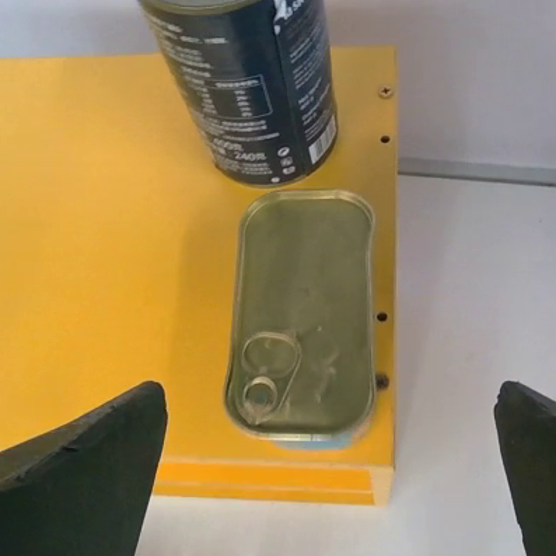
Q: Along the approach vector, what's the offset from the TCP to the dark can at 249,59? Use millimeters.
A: 132 millimeters
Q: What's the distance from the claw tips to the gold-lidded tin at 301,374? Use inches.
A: 2 inches
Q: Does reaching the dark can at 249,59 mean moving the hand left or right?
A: Left
